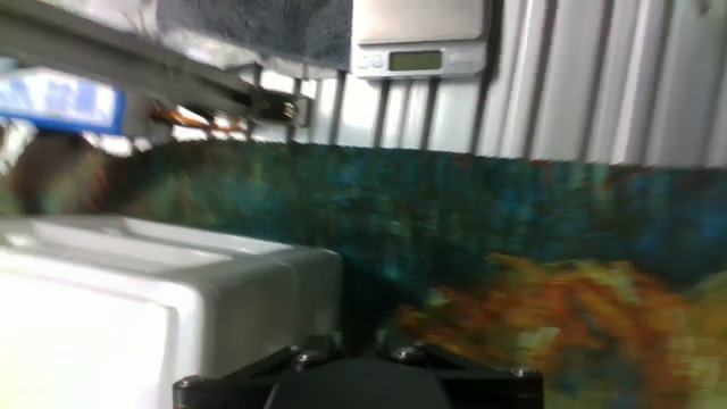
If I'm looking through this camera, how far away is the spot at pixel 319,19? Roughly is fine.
It's 0.43 m away.
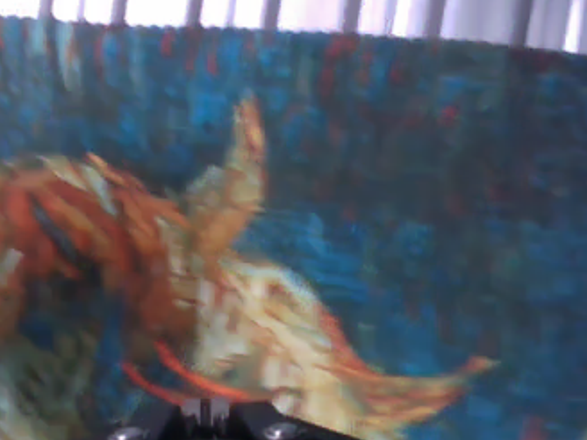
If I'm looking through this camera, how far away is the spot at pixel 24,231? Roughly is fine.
It's 0.42 m away.
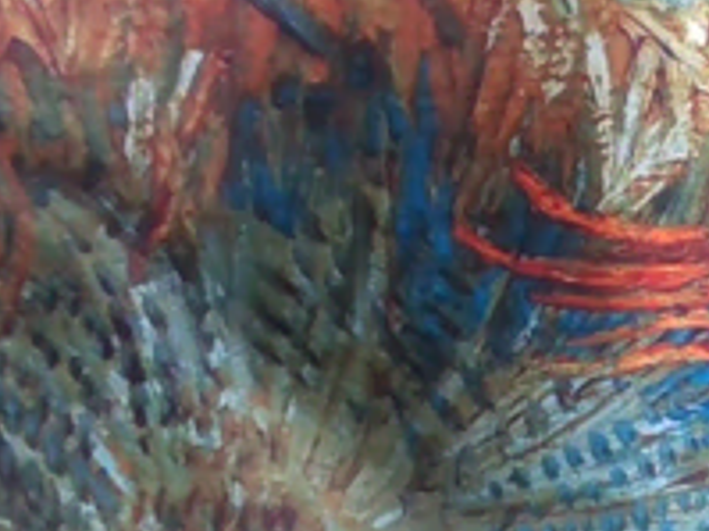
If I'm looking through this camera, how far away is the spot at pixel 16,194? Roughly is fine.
It's 0.45 m away.
